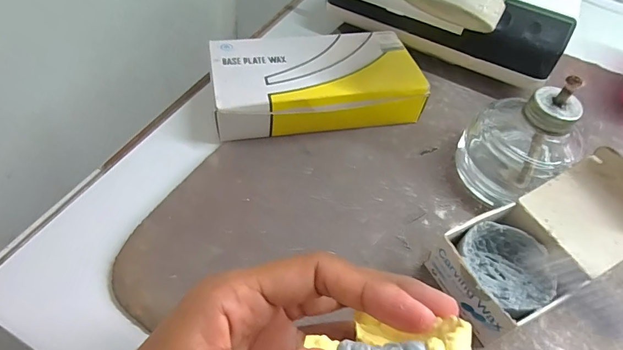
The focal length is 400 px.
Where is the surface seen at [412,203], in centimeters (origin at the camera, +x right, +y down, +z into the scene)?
(6.6, 1.9, 26.5)

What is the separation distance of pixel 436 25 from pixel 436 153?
10.9 centimetres

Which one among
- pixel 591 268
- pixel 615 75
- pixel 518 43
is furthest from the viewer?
pixel 615 75

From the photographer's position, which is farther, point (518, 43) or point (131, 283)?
point (518, 43)

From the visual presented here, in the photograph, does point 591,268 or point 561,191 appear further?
point 561,191

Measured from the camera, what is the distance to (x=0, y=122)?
39.7cm

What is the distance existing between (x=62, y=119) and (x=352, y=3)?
35.7 cm

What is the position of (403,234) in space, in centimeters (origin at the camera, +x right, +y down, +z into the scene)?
(5.7, 3.7, 25.1)

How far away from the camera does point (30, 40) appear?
39.5 cm

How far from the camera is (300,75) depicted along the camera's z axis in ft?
0.946

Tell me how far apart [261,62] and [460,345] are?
0.755 feet

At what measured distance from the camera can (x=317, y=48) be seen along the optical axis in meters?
0.314

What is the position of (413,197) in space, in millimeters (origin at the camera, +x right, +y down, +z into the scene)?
(67, 15, 268)

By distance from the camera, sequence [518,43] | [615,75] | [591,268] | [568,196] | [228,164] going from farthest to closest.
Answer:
[615,75]
[518,43]
[228,164]
[568,196]
[591,268]

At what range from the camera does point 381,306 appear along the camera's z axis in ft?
0.460

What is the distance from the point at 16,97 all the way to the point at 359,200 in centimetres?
36.7

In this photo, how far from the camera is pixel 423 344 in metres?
0.122

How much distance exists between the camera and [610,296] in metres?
0.236

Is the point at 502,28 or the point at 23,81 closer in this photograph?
the point at 502,28

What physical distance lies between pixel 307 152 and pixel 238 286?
0.147m

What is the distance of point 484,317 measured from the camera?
20.3 centimetres

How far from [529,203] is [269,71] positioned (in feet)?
0.611

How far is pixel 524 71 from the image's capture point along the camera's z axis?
30.9 centimetres
